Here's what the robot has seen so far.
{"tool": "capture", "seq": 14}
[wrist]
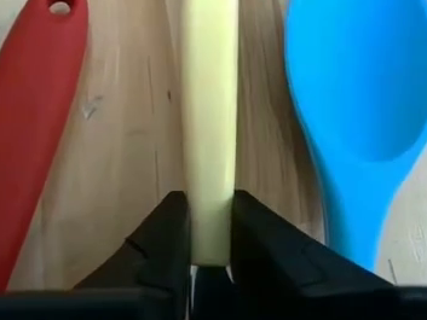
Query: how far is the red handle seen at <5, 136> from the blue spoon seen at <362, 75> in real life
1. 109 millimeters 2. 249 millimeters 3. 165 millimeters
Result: 1. 109 millimeters
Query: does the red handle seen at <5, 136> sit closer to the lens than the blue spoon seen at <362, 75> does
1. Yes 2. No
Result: 1. Yes
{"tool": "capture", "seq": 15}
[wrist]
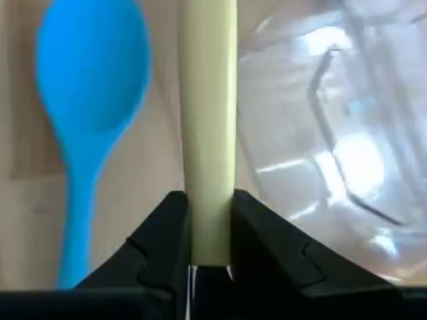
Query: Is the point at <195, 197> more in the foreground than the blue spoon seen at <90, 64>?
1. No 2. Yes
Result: 2. Yes
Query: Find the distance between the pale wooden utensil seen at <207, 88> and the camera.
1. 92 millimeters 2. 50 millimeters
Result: 1. 92 millimeters
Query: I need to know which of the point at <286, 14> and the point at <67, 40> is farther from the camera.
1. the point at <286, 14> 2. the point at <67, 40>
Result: 1. the point at <286, 14>
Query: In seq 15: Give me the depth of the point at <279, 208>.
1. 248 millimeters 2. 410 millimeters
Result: 1. 248 millimeters
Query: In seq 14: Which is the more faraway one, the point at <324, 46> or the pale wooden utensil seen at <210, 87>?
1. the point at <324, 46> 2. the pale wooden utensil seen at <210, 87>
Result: 1. the point at <324, 46>
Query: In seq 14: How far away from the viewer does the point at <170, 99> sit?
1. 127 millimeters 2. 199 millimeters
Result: 1. 127 millimeters
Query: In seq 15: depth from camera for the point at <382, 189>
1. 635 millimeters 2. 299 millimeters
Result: 2. 299 millimeters
